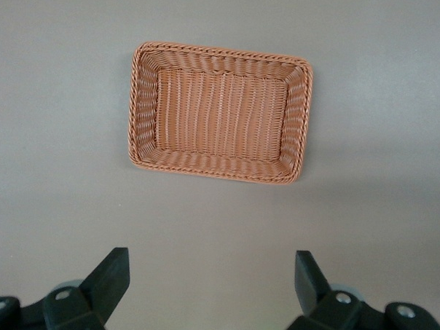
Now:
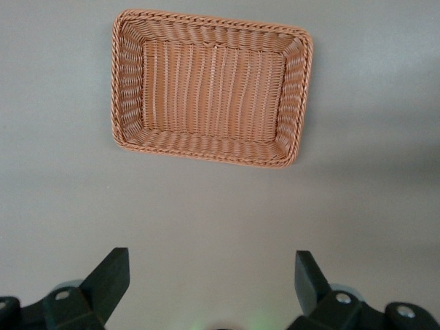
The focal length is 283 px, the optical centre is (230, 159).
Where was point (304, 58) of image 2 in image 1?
[304, 84]
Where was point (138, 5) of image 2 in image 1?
[155, 38]
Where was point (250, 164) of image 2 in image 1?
[257, 180]
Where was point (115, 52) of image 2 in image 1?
[134, 78]
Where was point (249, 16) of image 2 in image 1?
[254, 48]
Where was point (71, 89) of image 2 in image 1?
[89, 112]
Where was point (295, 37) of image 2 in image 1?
[296, 66]
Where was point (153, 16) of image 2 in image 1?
[169, 47]
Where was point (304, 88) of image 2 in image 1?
[305, 111]
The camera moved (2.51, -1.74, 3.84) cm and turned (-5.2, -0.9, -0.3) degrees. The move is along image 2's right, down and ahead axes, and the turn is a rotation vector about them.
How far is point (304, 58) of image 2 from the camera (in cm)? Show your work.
Same point in image 1: (304, 84)
Lens distortion: small
Corrected for the turn = (304, 84) rotated by (5.2, 0.9, 0.3) degrees = (311, 56)
Parallax in x = 311 - 304 = 7 px, too small to triangulate
Depth by eye: about 47.8 cm
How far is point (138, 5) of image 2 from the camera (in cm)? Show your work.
Same point in image 1: (155, 38)
Lens distortion: small
Corrected for the turn = (155, 38) rotated by (5.2, 0.9, 0.3) degrees = (157, 6)
Parallax in x = 157 - 138 = 19 px
Pixels from centre = 157 - 230 = -73 px
Depth = (focal length * move right - pixels from centre * move ahead) / parallax = (283 * 2.51 - (-73) * 3.84) / 19 = (710.33 - (-280.32)) / 19 = 990.65 / 19 = 52.1 cm
